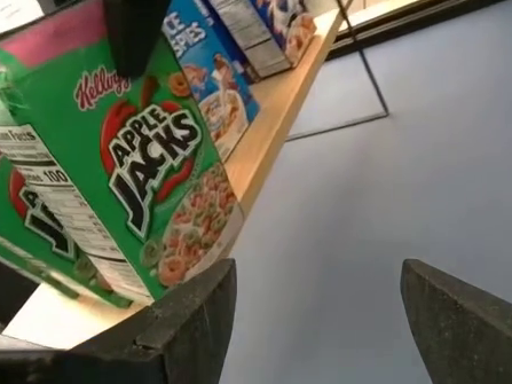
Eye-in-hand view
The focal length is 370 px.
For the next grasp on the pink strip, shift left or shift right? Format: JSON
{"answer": "left"}
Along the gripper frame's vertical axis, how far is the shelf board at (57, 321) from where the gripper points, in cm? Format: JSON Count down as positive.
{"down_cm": 10.5}
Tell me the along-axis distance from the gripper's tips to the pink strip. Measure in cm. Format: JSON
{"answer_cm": 5.2}
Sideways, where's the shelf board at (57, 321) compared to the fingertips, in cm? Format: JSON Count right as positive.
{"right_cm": -16.9}
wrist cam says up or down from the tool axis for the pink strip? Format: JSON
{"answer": "up"}
